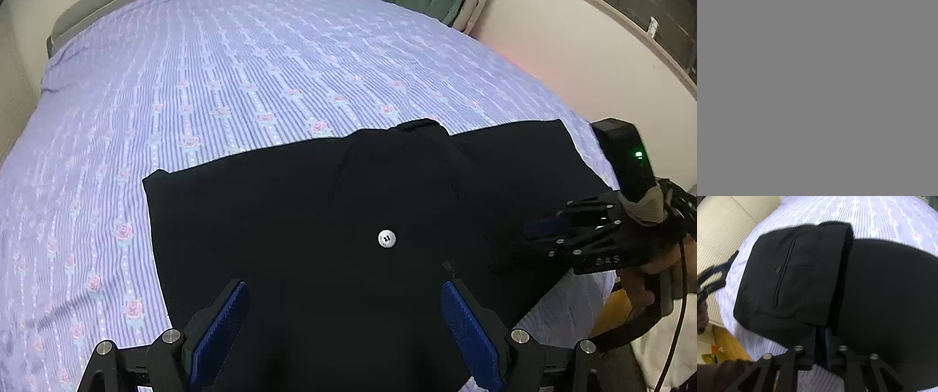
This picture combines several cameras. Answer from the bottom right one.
Checking the button near (x=778, y=269) against point (x=837, y=304), the farther from the camera turns out to be the button near (x=778, y=269).
From where the picture was taken, the pants near (x=793, y=269) is about 7 inches away.
Point (x=774, y=275) sits 8 inches from the camera.
Along the camera's viewing axis, point (x=783, y=319) is 7 inches out.
The pants near (x=793, y=269) and point (x=837, y=304) are 4 inches apart.
Out of point (x=857, y=345) and point (x=750, y=329), the one further from the camera is point (x=750, y=329).
The camera is separated from point (x=805, y=345) by 3 inches.
